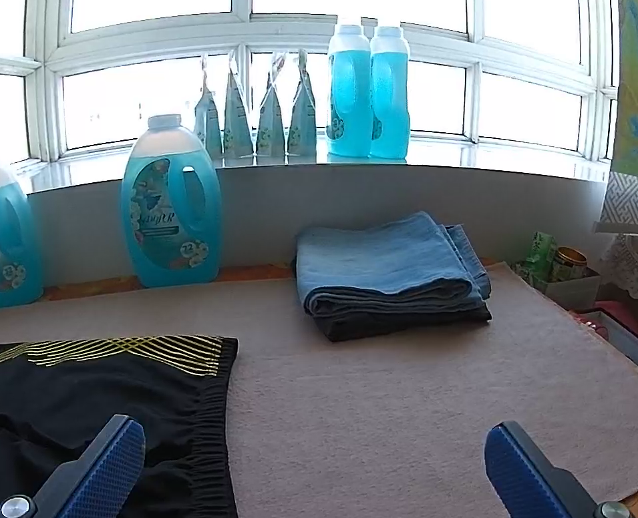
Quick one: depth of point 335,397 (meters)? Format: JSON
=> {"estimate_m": 0.391}
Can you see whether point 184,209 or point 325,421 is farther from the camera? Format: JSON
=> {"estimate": "point 184,209"}
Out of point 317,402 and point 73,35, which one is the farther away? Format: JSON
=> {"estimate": "point 73,35"}
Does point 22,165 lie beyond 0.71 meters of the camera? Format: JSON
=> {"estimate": true}
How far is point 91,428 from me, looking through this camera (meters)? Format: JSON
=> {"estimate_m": 0.317}
